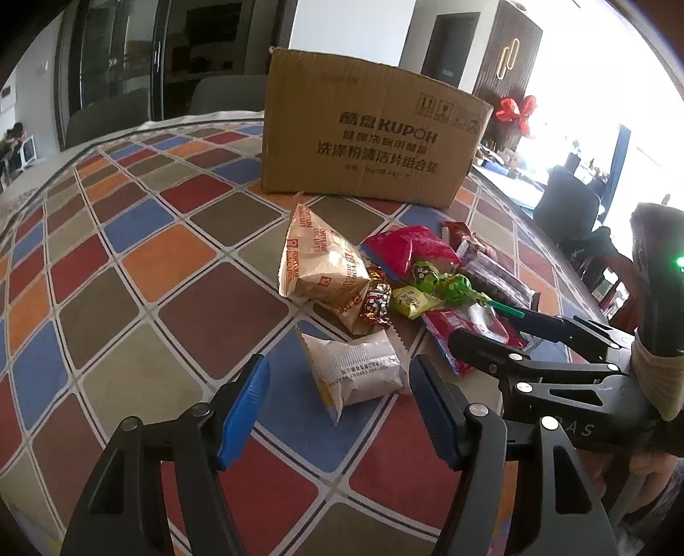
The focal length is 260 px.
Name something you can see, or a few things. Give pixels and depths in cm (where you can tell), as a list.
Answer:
- dark chair [564,209]
- beige biscuit bag [316,261]: 13.7 cm
- cardboard box [368,128]: 21.1 cm
- red hawthorn packet [449,321]: 16.5 cm
- white snack packet [357,372]: 11.3 cm

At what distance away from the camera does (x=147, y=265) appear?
16.6 centimetres

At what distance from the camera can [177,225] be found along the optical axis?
0.201 meters

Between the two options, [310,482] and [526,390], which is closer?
[526,390]

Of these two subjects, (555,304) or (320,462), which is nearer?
(320,462)

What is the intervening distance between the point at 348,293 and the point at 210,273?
100mm

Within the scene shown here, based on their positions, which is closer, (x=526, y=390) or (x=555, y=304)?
(x=526, y=390)

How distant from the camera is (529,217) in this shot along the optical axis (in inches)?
15.16

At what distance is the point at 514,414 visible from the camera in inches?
3.07

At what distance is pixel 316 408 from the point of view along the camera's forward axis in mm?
127

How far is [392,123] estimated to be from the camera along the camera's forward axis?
0.209 metres

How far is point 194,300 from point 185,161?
0.877ft

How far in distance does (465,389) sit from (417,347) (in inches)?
1.71

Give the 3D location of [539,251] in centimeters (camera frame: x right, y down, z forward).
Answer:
(30.2, -6.0, 30.8)

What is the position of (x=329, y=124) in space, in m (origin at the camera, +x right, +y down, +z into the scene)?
(-0.008, -0.150, 0.202)

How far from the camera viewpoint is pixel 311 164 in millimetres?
234

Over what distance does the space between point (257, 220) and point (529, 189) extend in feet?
10.385

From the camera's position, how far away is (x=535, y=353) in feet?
0.575
